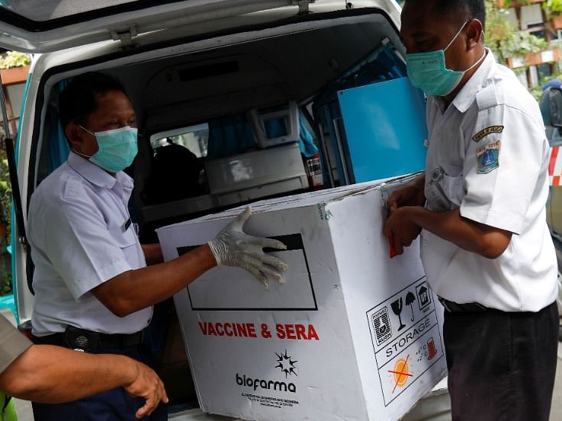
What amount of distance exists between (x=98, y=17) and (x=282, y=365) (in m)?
1.34

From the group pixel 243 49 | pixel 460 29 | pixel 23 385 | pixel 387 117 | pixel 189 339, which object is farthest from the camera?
pixel 243 49

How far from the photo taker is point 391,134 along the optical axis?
268cm

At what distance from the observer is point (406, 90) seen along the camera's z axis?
105 inches

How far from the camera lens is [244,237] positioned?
161cm

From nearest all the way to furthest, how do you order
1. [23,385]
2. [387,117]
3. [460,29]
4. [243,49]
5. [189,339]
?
[23,385] < [460,29] < [189,339] < [387,117] < [243,49]

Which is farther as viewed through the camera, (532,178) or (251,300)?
(251,300)

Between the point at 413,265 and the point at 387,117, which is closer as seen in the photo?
the point at 413,265

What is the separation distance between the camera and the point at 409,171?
269 cm

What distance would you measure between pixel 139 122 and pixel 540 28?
10.2m

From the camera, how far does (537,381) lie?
158 centimetres

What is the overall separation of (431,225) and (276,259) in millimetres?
436

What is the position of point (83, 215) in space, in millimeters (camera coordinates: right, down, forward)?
(-578, 12, 1714)

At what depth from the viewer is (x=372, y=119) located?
2679 millimetres

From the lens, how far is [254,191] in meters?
4.50

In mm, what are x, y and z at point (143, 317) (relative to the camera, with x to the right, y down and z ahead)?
(-446, 350, 1907)

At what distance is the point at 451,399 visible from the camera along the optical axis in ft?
5.47

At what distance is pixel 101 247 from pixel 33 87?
0.93 meters

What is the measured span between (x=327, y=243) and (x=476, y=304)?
1.51 ft

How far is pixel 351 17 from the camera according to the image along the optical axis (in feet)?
7.71

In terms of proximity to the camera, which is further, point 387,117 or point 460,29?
point 387,117

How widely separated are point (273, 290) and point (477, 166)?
0.67 meters

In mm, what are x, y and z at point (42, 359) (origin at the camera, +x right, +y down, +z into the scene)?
(-499, 313, 1240)
